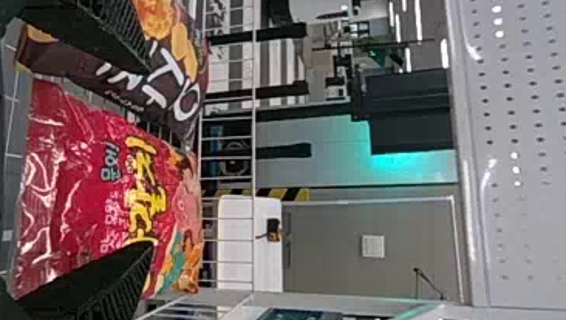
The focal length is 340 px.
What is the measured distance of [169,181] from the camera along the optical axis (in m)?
0.315

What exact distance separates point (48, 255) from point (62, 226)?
0.019 meters

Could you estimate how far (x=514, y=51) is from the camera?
0.381 meters

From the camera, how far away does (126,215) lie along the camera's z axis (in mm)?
257

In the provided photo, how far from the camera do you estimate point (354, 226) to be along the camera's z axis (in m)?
1.840

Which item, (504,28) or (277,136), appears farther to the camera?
(277,136)

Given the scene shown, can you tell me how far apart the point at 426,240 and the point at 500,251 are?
1517 mm

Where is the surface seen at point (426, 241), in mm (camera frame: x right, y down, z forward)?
(746, 427, 1743)

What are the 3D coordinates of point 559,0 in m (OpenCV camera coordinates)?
(0.315, -0.182, 0.379)

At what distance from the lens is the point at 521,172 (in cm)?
36.1

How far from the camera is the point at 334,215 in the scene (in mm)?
1883

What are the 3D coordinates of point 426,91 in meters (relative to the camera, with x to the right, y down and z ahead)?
(0.550, -0.262, 1.280)

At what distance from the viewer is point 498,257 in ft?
1.161

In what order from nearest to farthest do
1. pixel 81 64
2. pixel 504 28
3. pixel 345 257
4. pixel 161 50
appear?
pixel 81 64 < pixel 161 50 < pixel 504 28 < pixel 345 257

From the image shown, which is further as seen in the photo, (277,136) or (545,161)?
(277,136)

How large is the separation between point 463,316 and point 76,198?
1.243ft

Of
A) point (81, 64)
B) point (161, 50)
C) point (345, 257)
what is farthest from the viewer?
point (345, 257)

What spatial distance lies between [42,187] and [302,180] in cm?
182.4

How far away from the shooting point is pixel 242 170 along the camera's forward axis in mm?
2004

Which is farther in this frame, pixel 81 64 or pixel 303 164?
pixel 303 164

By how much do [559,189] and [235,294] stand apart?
0.376 m

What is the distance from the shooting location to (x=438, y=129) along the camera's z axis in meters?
1.258

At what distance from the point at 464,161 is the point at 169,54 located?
33.5 centimetres
